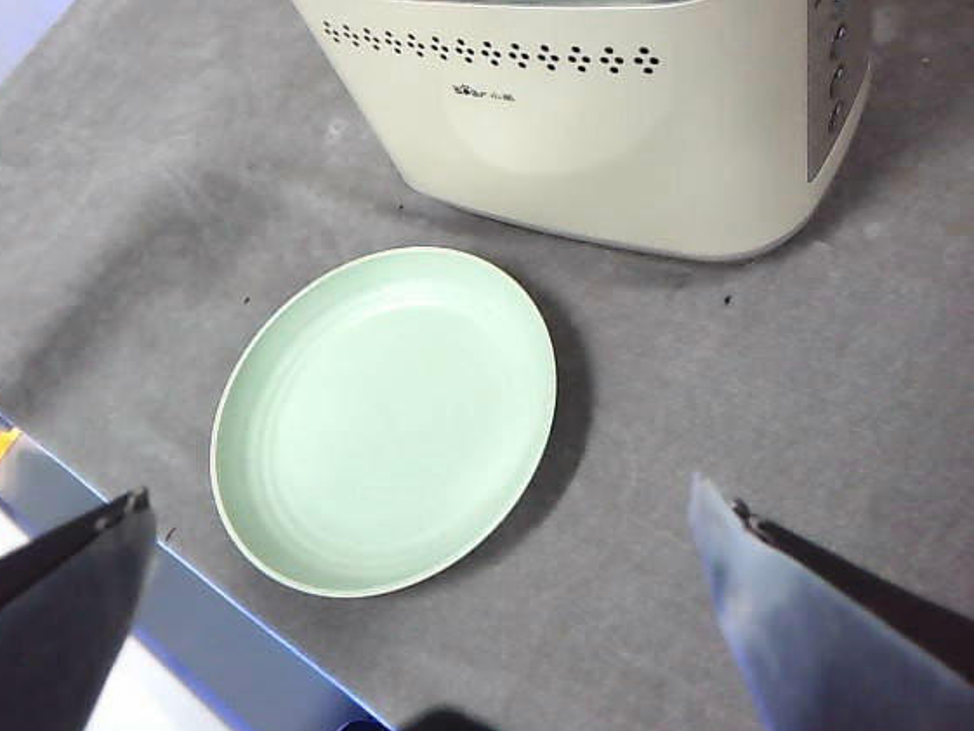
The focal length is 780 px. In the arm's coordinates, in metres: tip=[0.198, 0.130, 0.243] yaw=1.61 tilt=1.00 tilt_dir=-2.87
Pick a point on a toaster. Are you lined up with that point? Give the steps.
Toaster: pixel (648, 108)
Where the gripper would land if it went straight down: (620, 728)
Gap right in the image ~ 0.055 m
Gap up in the image ~ 0.197 m
Image right, in the arm's axes = (cos(yaw), sin(yaw)) = (cos(1.61), sin(1.61)) = (-0.039, 0.999)
Image up, in the arm's axes = (-sin(yaw), cos(yaw)) = (-0.999, -0.039)
Move = gap right * image right + gap up * image up = 0.055 * (-0.039, 0.999) + 0.197 * (-0.999, -0.039) = (-0.199, 0.047) m
New position = tip + move = (0.198, 0.130) + (-0.199, 0.047) = (-0.001, 0.177) m
Distance to move = sqrt((-0.199)**2 + 0.047**2) = 0.204 m
Lined up (within 0.02 m)? 0.204 >= 0.02, so no
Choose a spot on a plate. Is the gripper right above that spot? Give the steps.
Plate: pixel (386, 417)
Where the gripper would land if it went straight down: (620, 728)
Gap right in the image ~ -0.103 m
Gap up in the image ~ 0.156 m
Image right, in the arm's axes = (cos(yaw), sin(yaw)) = (cos(1.61), sin(1.61)) = (-0.039, 0.999)
Image up, in the arm's axes = (-sin(yaw), cos(yaw)) = (-0.999, -0.039)
Move = gap right * image right + gap up * image up = -0.103 * (-0.039, 0.999) + 0.156 * (-0.999, -0.039) = (-0.152, -0.109) m
New position = tip + move = (0.198, 0.130) + (-0.152, -0.109) = (0.046, 0.021) m
Distance to move = sqrt((-0.152)**2 + (-0.109)**2) = 0.187 m
Lined up (within 0.02 m)? 0.187 >= 0.02, so no
